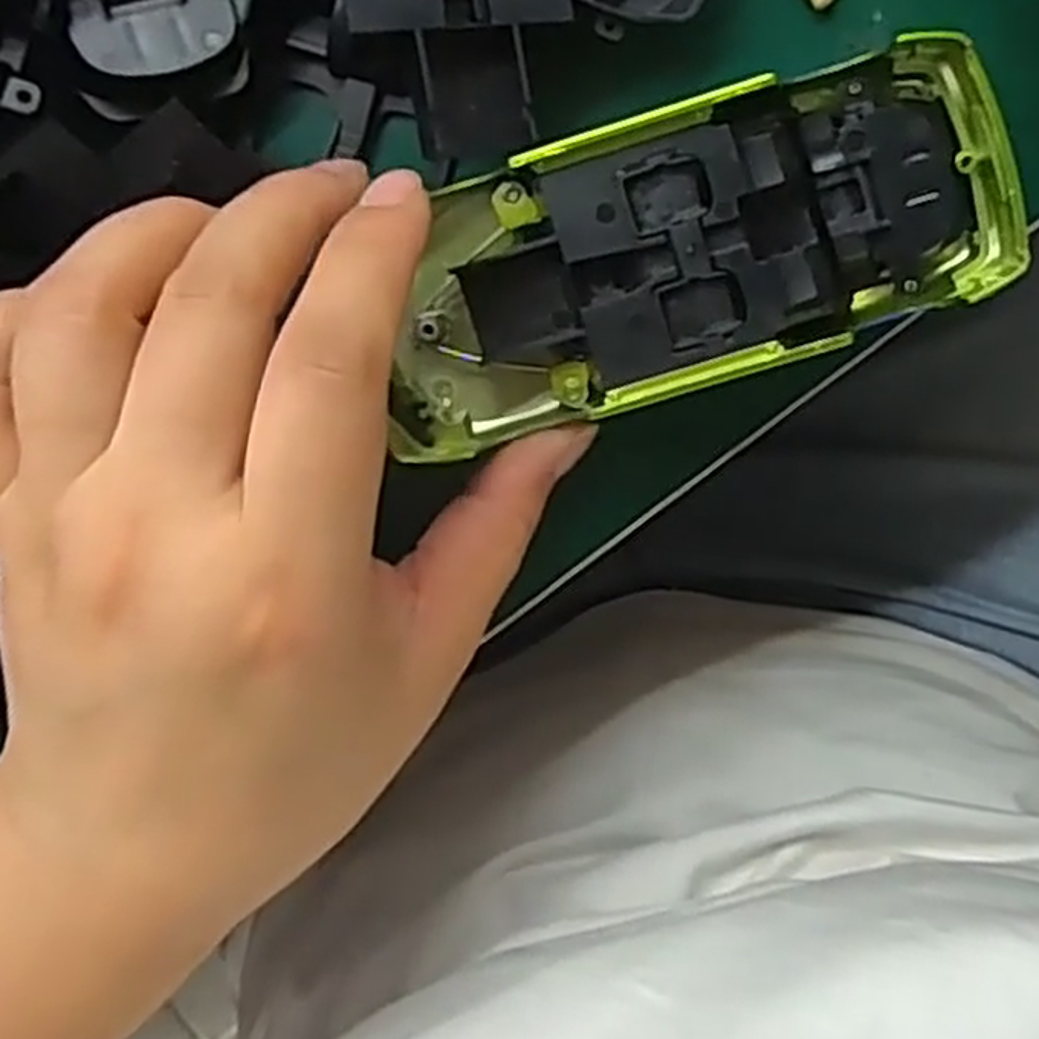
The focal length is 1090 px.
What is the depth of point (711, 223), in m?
0.207
